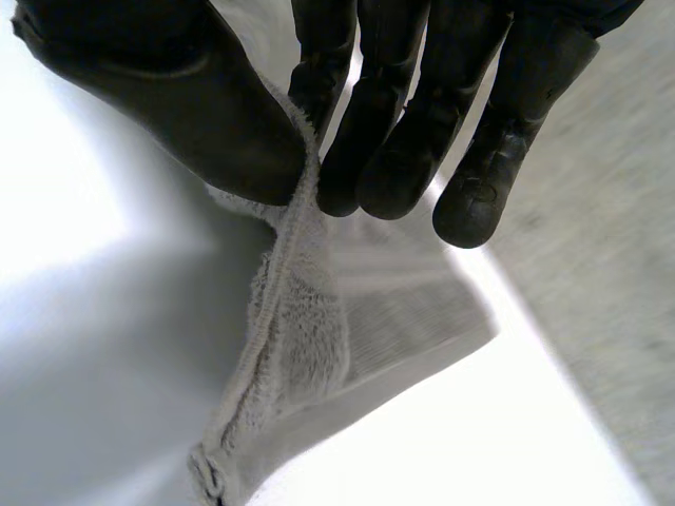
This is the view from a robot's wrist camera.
Prompt: Is the surface at (616, 252) more distant from the camera than 9.7 inches?
Response: yes

Prompt: From the viewpoint of this shot, is the surface at (569, 374) under 10 inches away?
Response: no

Prompt: Find the distance between the surface at (516, 253) and the camera. [inches] A rough figure will do.
Response: 23 inches

Prompt: Estimate the camera's range to the surface at (531, 322). [inches] A rough figure will do.
Response: 22 inches

Prompt: What is the distance between the camera and the surface at (634, 245) (inches)? A rough figure will do.
Response: 20 inches

Prompt: Is it more than 10 inches from the camera to the surface at (658, 287)?
Response: yes

